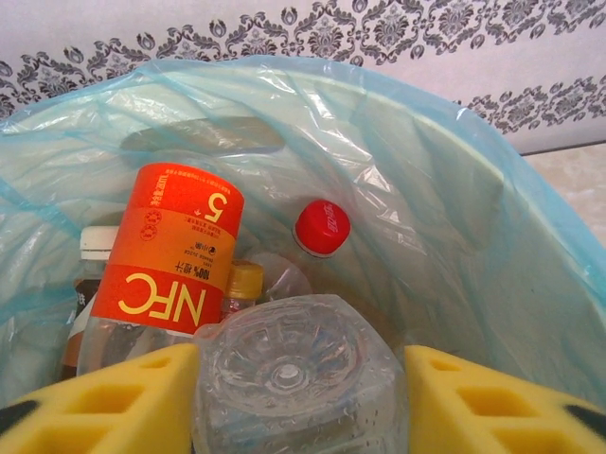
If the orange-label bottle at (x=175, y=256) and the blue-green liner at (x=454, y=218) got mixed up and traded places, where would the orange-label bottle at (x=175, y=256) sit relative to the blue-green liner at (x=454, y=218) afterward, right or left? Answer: right
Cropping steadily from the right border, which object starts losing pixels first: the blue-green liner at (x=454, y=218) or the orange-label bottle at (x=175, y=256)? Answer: the blue-green liner
